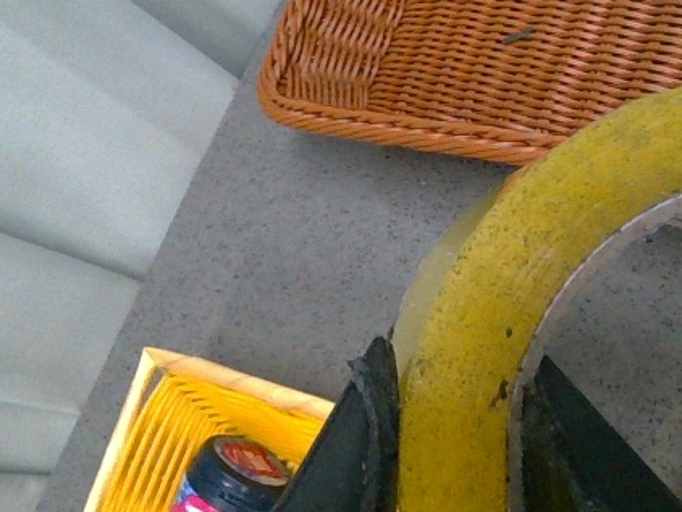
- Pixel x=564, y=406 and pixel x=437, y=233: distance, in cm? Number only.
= 25.9
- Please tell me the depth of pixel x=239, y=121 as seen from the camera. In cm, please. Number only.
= 47.1
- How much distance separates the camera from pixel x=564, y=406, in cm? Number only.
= 8.0
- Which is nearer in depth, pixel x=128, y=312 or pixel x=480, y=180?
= pixel x=480, y=180
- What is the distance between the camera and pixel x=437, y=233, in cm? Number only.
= 33.6
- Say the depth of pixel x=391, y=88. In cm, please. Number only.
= 37.7
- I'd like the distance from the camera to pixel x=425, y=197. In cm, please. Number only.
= 34.9
